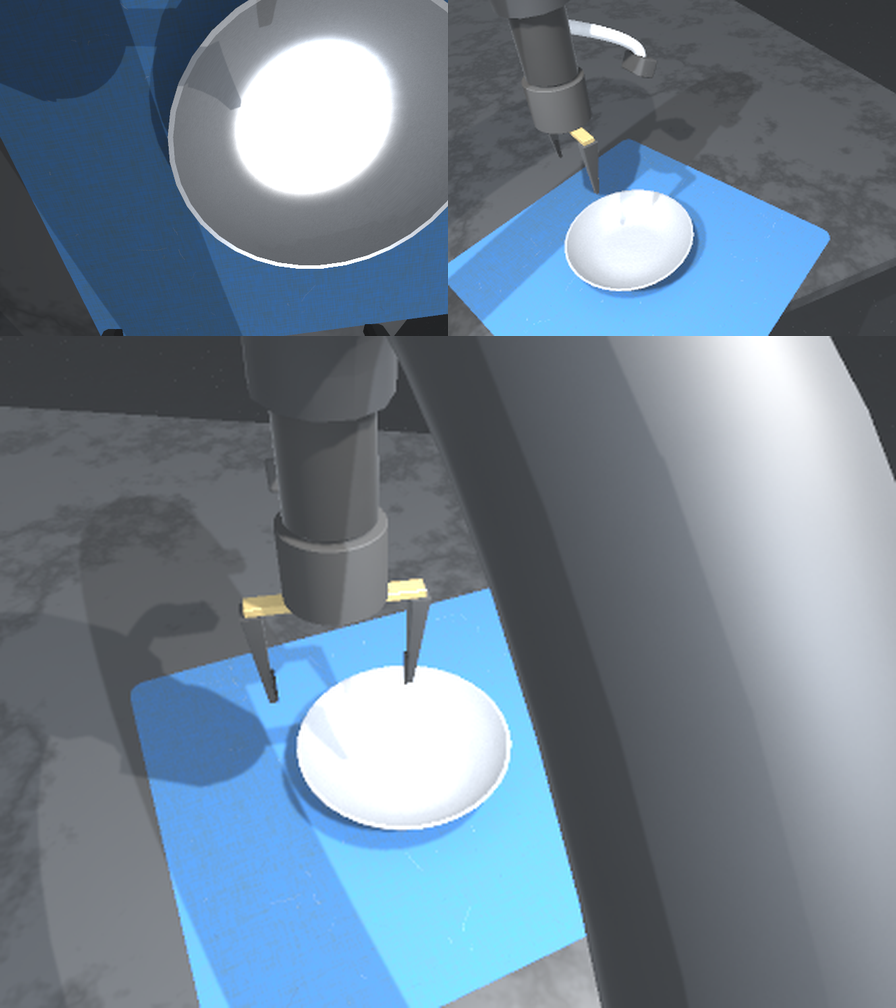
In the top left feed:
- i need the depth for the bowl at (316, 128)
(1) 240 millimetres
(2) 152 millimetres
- (1)
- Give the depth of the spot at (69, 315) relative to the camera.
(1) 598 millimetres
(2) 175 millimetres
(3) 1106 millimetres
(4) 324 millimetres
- (4)
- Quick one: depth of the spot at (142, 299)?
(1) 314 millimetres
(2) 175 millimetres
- (1)
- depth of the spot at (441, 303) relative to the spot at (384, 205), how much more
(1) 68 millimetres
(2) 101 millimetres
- (1)
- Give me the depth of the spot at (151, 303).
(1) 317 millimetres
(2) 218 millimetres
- (1)
